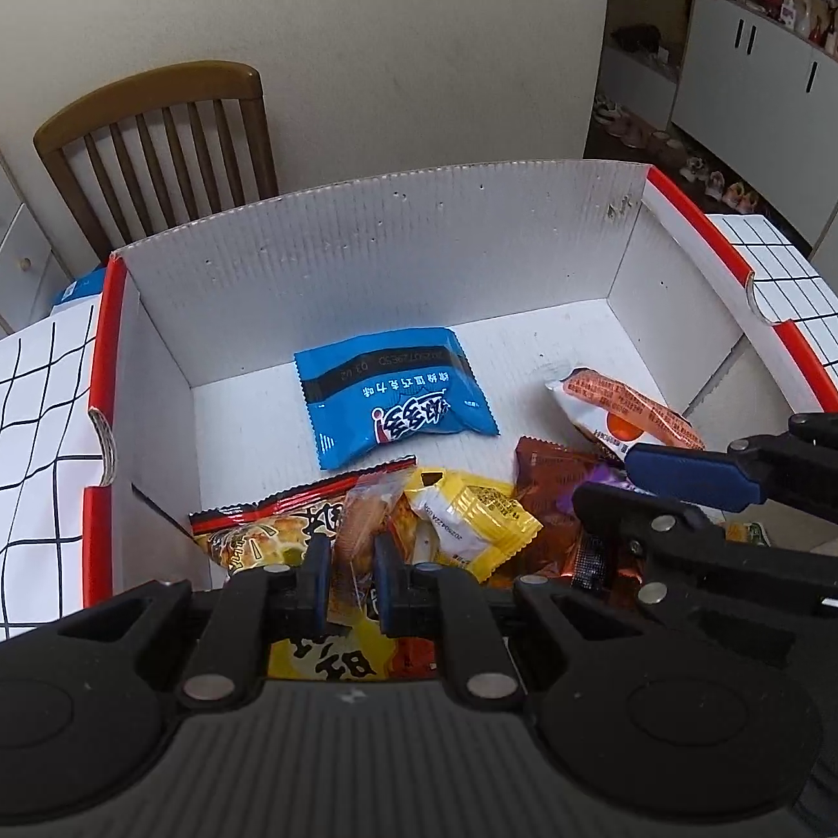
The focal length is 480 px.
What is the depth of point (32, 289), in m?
0.743
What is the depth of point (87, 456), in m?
0.250
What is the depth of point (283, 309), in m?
0.237
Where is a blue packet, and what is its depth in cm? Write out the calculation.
Location: (380, 388)
Edge pixels: (308, 410), (473, 375)
Span in pixels = √((473 − 308)² + (410 − 375)²) = 169 px
Physical span ≈ 8.7 cm
Distance = focal length × physical span ÷ span in pixels = 480 × 8.7 ÷ 169 = 24.7 cm
